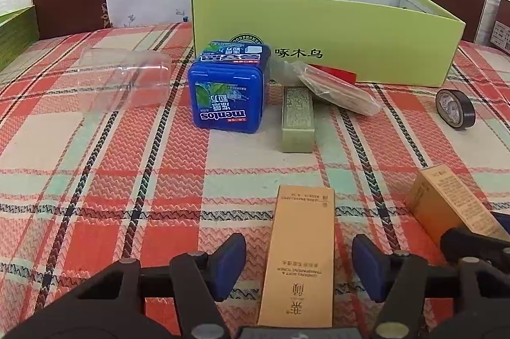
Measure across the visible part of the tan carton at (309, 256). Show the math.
Physical span ≈ 2.9 cm
Endpoints: (267, 255), (334, 258)
Span in the image = √((334 - 267)² + (258 - 255)²) = 67 px
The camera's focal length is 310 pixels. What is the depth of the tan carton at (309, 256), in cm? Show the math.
Depth = focal length × physical span / span in the image = 310 × 2.9 / 67 = 13.4 cm
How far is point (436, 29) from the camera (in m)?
0.278
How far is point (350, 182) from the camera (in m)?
0.204
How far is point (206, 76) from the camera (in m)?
0.204
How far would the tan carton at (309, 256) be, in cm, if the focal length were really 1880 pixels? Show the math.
Depth = focal length × physical span / span in the image = 1880 × 2.9 / 67 = 81.4 cm
